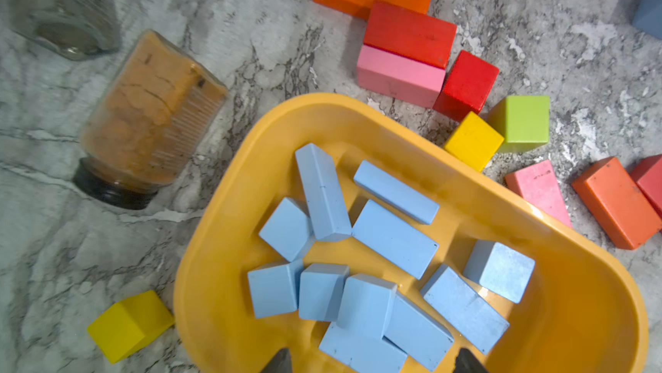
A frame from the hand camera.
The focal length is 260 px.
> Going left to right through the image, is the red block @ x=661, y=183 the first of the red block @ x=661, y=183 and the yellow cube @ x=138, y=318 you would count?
No
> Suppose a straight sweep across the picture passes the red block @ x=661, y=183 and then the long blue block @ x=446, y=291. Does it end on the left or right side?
Left
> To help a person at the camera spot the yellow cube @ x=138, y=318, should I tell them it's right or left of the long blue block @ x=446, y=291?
Left
